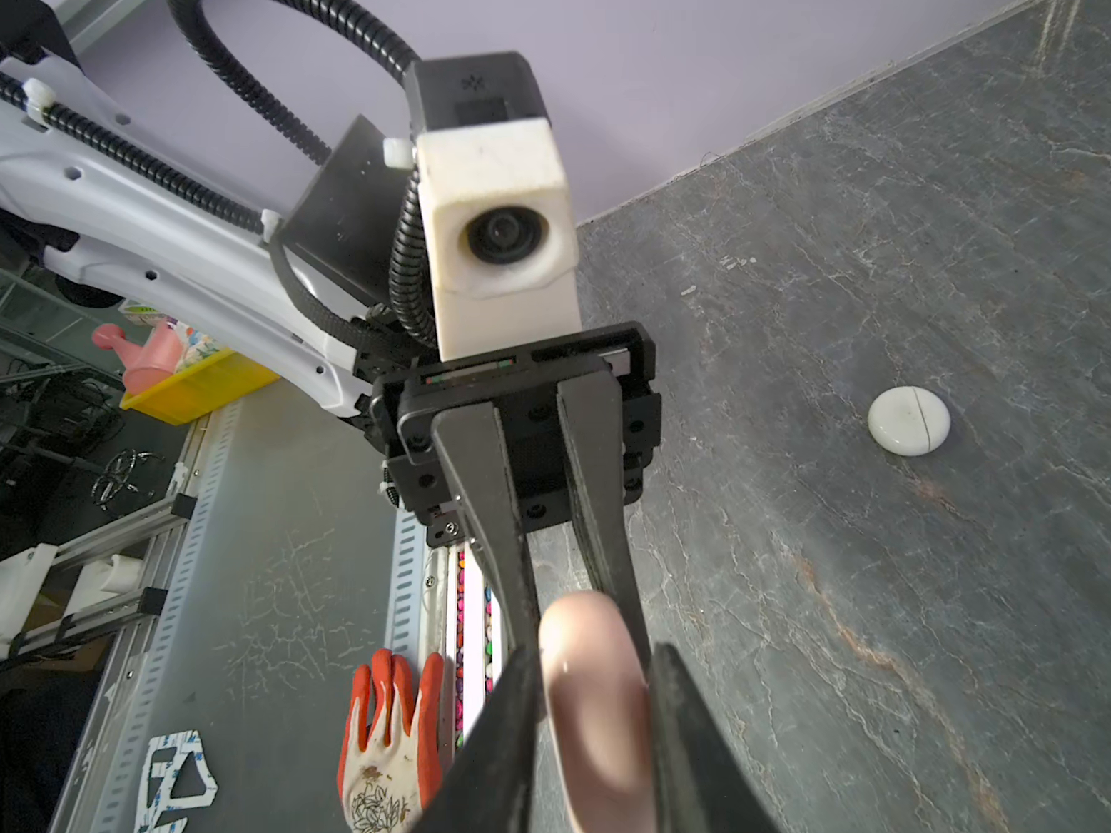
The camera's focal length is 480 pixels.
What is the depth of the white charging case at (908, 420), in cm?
33.1
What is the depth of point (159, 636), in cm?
59.6
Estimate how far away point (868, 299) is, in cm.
42.1
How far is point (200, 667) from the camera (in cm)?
54.4
